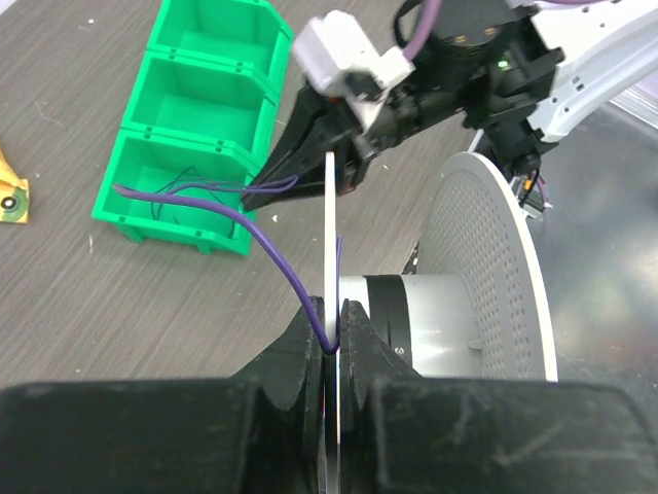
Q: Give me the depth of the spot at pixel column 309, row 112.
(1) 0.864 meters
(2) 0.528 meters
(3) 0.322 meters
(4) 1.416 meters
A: 3
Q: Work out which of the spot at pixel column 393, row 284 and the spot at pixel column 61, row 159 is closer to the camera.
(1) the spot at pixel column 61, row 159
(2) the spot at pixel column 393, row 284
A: 2
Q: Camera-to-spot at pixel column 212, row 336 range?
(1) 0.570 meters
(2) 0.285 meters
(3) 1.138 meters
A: 1
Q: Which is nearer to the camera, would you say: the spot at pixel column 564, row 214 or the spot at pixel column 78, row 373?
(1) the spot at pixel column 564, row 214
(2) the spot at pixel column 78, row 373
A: 2
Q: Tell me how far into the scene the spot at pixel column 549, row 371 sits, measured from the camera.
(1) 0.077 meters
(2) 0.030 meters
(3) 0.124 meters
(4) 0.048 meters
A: 3
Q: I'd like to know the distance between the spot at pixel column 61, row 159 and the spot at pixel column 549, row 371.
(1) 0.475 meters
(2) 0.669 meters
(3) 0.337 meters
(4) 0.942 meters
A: 2
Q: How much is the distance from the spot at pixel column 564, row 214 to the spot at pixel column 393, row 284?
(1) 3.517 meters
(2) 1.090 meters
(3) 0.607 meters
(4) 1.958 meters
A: 3
